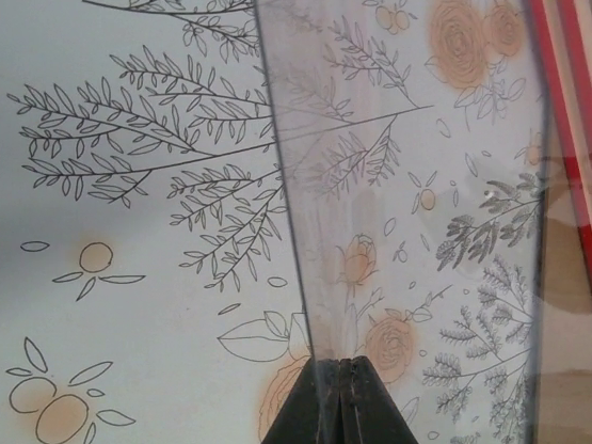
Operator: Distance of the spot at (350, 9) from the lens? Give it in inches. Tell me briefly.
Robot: The spot at (350, 9) is at a depth of 6.9 in.
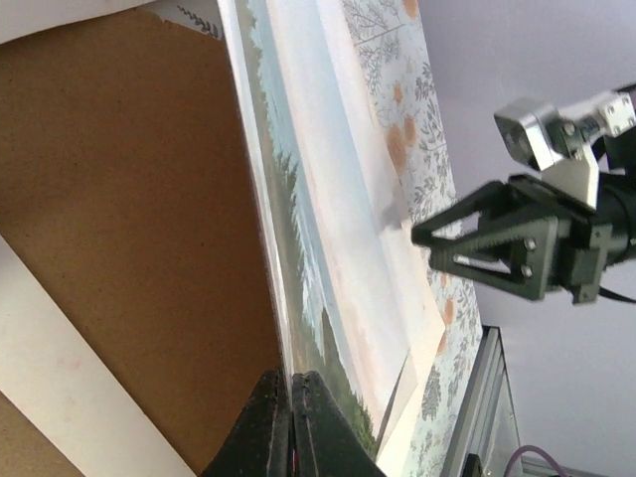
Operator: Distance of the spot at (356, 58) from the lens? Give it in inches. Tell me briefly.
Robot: The spot at (356, 58) is at a depth of 12.4 in.
